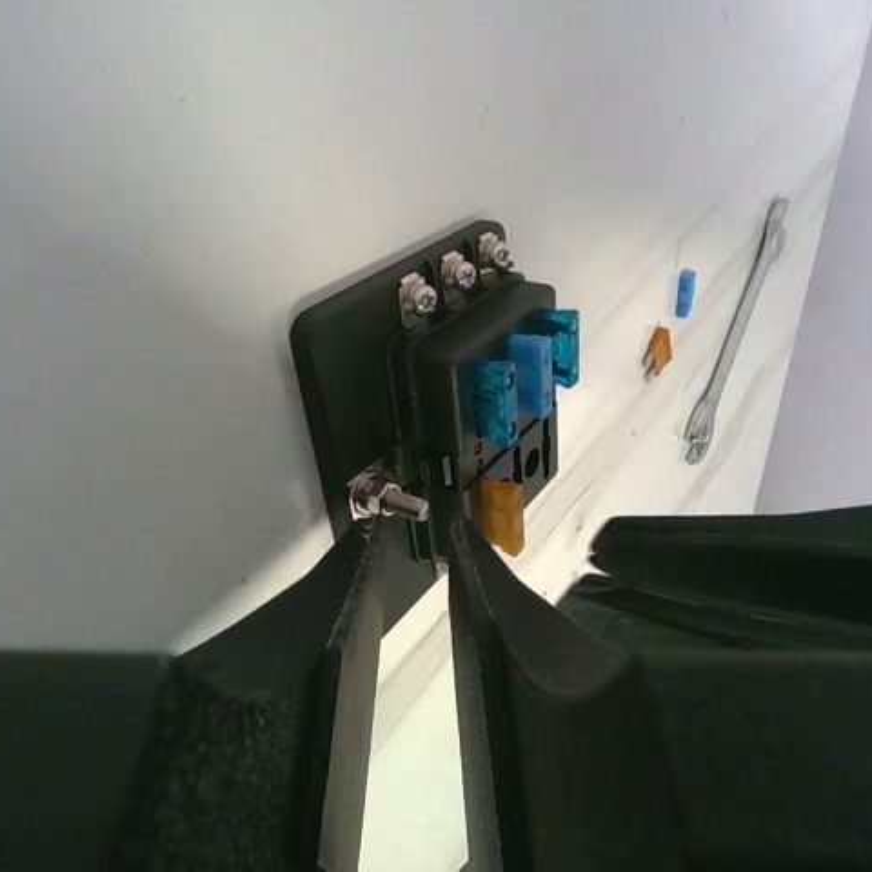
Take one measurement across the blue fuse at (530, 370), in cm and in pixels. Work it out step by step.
True span ≈ 1.7 cm
Endpoints: (529, 334), (533, 414)
Apparent span = sqrt((533 - 529)^2 + (414 - 334)^2) = 80 px
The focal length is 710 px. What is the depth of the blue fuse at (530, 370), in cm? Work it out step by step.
Depth = focal length * true span / apparent span = 710 * 1.7 / 80 = 15.1 cm
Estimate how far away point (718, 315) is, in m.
0.38
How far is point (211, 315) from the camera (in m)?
0.11
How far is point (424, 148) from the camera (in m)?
0.14
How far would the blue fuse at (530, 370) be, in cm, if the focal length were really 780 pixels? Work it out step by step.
Depth = focal length * true span / apparent span = 780 * 1.7 / 80 = 16.6 cm
